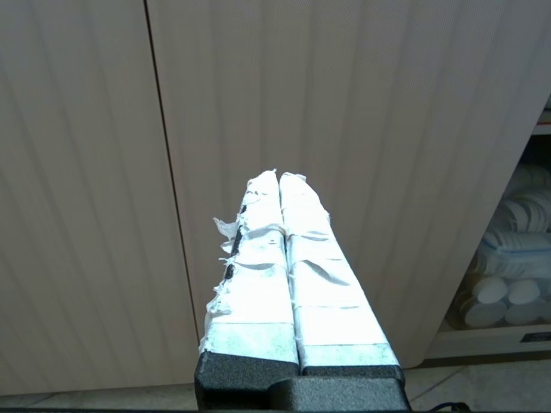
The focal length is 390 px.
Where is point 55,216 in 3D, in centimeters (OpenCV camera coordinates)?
(-26.4, 1.2, 44.6)

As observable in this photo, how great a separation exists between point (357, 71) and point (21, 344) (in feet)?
2.115

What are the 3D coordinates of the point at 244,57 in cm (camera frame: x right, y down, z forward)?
(-3.0, -14.0, 36.5)

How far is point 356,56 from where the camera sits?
1.252 feet

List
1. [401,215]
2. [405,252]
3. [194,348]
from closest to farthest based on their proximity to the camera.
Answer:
1. [401,215]
2. [405,252]
3. [194,348]

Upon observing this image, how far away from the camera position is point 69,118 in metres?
0.375

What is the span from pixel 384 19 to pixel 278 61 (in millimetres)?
103

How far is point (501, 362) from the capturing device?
33.04 inches

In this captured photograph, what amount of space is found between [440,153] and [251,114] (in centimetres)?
22.7

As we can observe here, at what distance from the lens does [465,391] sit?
79.0 cm

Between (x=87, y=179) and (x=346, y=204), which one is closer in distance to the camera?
(x=87, y=179)

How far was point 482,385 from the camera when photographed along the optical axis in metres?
0.802

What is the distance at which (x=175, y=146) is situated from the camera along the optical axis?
41.0cm

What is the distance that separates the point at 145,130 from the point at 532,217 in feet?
2.403

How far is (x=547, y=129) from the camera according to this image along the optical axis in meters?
0.611

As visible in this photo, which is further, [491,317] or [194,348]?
[491,317]

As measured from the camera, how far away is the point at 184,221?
475 mm

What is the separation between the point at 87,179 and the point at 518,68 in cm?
47.0

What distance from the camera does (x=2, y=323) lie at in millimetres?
560

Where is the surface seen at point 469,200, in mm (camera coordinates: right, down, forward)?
(247, -7, 516)

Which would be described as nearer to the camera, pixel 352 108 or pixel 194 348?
pixel 352 108

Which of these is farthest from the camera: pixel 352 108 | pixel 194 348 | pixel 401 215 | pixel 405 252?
pixel 194 348

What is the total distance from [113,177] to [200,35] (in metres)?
0.184
